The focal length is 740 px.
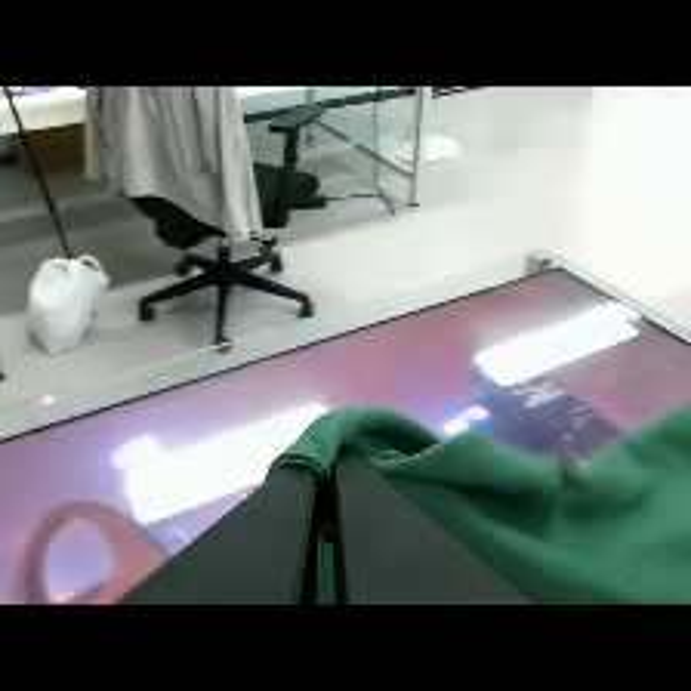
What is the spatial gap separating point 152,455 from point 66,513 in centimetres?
14.6

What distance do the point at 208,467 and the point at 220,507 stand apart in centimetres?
8.1

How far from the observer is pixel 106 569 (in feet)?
2.964

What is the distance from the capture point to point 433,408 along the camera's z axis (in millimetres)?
1162

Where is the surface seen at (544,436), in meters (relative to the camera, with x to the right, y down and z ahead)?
(0.333, 0.118, 1.110)

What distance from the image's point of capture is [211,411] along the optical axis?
115.0 cm

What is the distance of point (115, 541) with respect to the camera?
939 millimetres

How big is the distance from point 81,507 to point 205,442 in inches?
7.74

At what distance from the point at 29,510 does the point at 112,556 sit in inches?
5.95

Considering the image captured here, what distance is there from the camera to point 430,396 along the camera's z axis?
118.6 cm

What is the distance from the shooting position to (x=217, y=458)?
1.066 meters

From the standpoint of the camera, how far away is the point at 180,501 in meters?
0.997

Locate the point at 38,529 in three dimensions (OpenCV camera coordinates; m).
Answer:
(-0.367, 0.222, 0.958)

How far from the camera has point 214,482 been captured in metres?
1.026

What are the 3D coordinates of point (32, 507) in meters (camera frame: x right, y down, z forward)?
(-0.386, 0.200, 0.989)

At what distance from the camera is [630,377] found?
1.229 m
